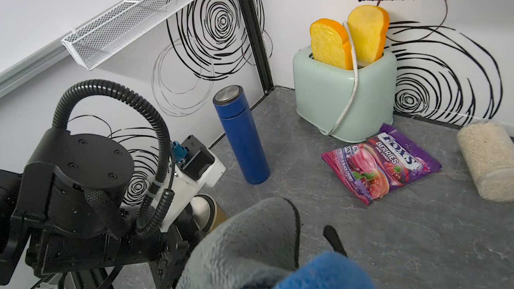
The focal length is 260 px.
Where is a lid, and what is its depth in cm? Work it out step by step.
Pixel: (229, 93)
Edges: (213, 102), (242, 88)
Size in the image = sqrt((242 - 213)^2 + (102 - 88)^2) = 32 px
Physical size ≈ 5.9 cm
Distance = focal length * physical size / size in the image = 260 * 5.9 / 32 = 47.9 cm
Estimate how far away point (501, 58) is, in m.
0.449
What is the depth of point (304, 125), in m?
0.697
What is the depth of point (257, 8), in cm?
76.3
